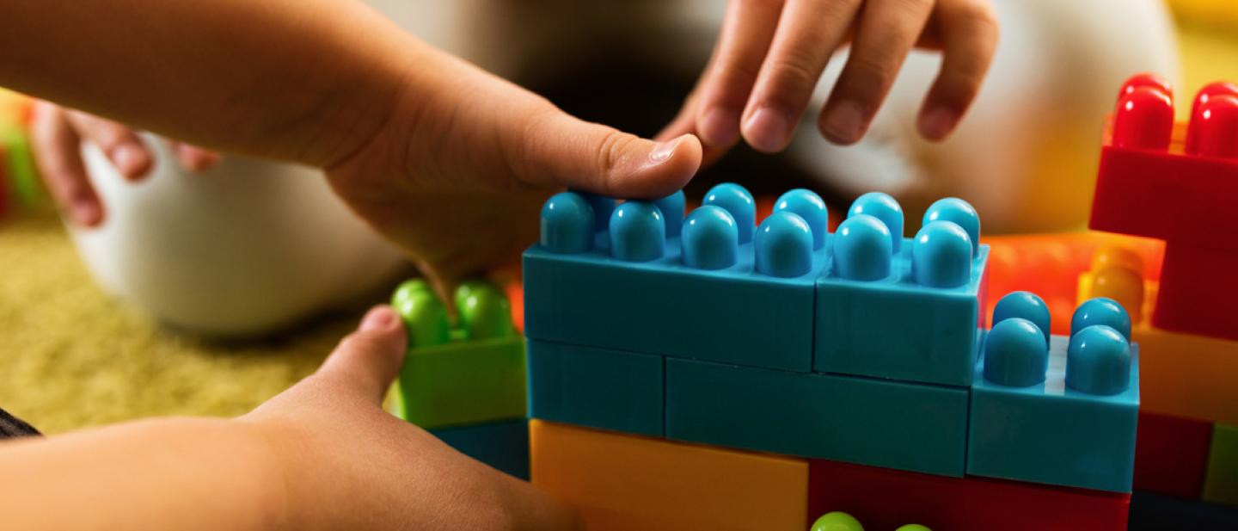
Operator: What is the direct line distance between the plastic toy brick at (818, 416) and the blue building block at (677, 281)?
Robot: 4 centimetres
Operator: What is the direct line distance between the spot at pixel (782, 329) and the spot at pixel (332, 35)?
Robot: 16 centimetres
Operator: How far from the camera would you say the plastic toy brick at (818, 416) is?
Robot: 36 centimetres
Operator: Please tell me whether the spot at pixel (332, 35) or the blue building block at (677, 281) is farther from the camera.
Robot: the spot at pixel (332, 35)
